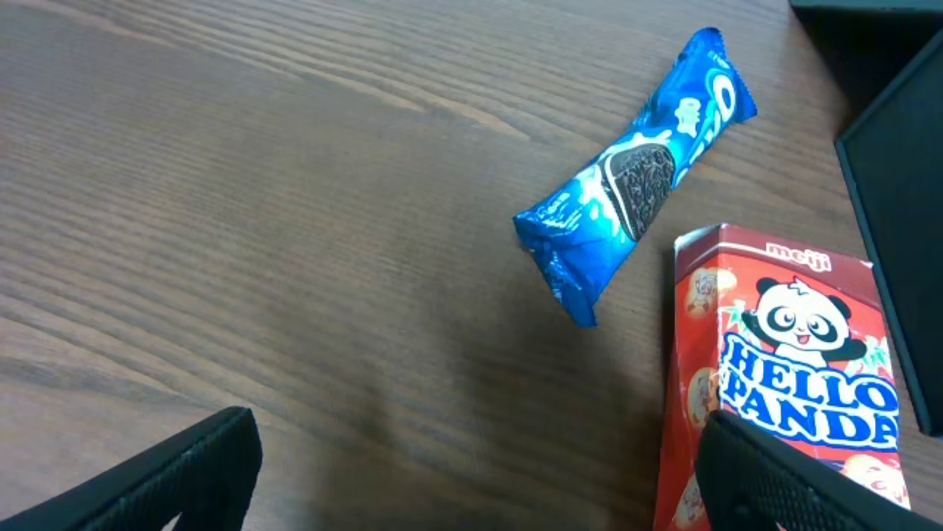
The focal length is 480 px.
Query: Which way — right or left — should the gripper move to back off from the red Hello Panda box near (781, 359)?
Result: left
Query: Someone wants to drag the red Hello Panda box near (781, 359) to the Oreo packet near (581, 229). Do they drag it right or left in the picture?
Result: left
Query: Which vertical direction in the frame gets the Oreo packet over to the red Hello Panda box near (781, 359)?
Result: down
